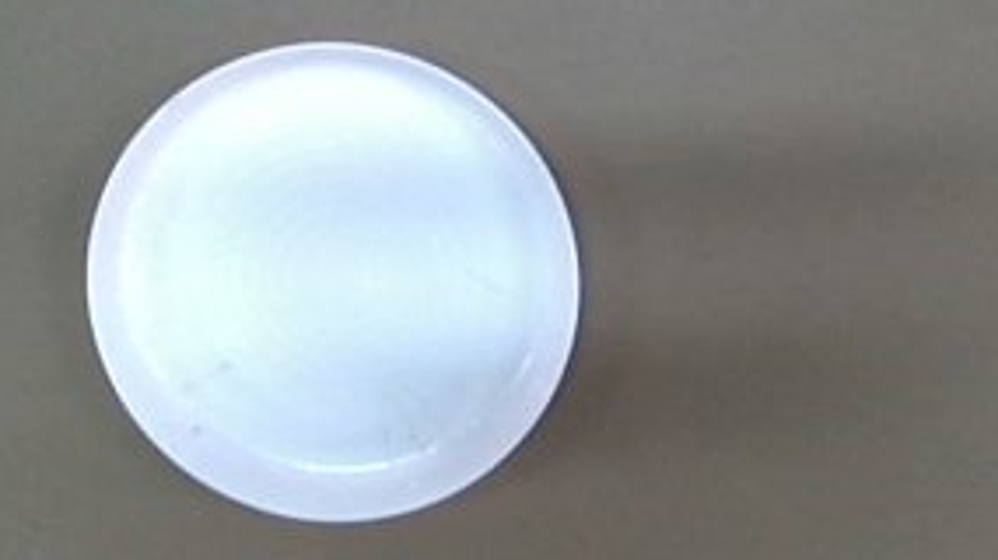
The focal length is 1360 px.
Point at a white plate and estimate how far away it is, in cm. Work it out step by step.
Pixel: (337, 288)
Edges: (160, 109), (506, 455)
Span in the image = sqrt((506 - 160)^2 + (455 - 109)^2) = 489 px
Physical span ≈ 18.5 cm
Depth = focal length * physical span / span in the image = 1360 * 18.5 / 489 = 51.5 cm
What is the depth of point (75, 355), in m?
0.532
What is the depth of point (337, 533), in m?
0.545
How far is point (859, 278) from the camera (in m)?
0.531
